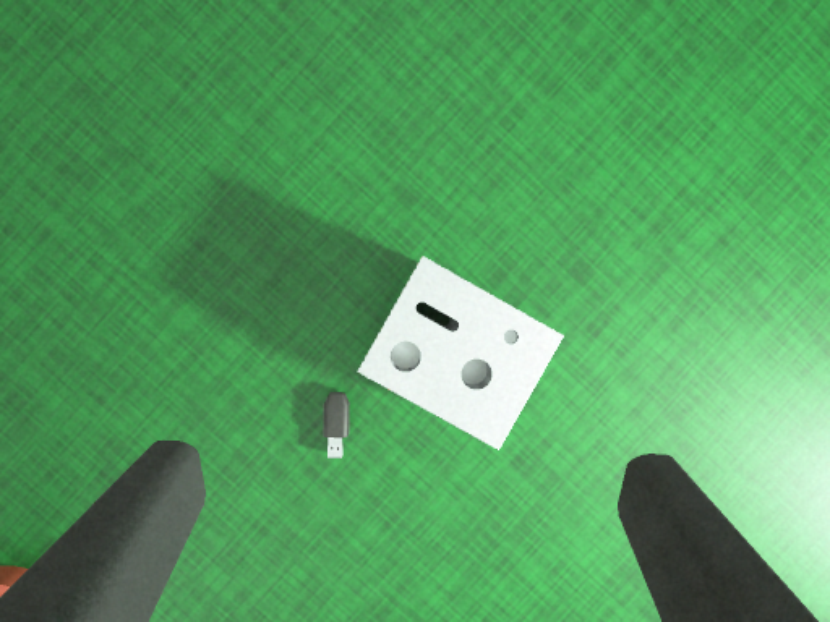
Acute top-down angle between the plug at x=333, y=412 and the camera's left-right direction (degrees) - 88°
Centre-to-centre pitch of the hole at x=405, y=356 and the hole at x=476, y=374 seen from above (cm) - 3.5 centimeters
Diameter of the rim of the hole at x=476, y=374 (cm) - 1.5 centimeters
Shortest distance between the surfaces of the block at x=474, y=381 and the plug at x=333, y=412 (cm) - 2.2 centimeters
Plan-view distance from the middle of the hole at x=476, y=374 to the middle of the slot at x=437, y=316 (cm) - 3.4 centimeters
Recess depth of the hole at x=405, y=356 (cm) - 1.2 centimeters
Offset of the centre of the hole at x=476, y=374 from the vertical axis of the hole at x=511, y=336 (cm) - 2.5 centimeters
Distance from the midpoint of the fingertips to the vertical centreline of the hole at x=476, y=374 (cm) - 3.5 centimeters
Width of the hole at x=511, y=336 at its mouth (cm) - 0.7 centimeters
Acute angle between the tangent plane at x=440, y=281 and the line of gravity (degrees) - 90°
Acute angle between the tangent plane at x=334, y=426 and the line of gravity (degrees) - 89°
